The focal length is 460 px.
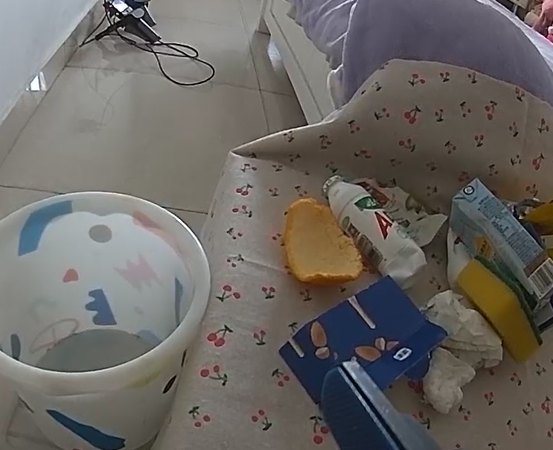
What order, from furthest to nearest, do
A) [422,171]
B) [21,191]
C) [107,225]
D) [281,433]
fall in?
[21,191], [422,171], [107,225], [281,433]

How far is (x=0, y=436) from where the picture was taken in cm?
45.0

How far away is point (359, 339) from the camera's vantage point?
0.30 m

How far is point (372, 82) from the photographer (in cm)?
43.8

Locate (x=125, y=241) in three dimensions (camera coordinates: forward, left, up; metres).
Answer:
(0.400, 0.137, -0.015)

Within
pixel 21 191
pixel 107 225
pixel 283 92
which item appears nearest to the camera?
pixel 107 225

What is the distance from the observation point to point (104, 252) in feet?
1.33

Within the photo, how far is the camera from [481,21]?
42.4 centimetres

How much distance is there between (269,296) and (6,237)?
220 mm

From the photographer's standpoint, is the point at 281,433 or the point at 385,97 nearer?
the point at 281,433

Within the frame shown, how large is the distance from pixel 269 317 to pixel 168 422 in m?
0.10

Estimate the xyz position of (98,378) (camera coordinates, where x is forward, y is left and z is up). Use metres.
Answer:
(0.252, 0.104, -0.094)

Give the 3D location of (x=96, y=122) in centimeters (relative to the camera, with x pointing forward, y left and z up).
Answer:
(101.9, 42.2, 25.2)

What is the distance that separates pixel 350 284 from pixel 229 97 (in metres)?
1.01

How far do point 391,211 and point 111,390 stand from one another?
1.050 feet

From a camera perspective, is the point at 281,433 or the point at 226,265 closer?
the point at 281,433

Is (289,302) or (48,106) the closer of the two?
(289,302)

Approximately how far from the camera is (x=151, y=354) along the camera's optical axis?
27.2 centimetres

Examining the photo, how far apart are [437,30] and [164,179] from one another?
0.65 m

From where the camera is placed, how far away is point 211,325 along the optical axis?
0.30 meters

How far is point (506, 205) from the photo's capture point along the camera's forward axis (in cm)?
42.2

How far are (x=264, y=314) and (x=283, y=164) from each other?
19.1 cm

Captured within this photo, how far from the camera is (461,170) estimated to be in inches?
17.48
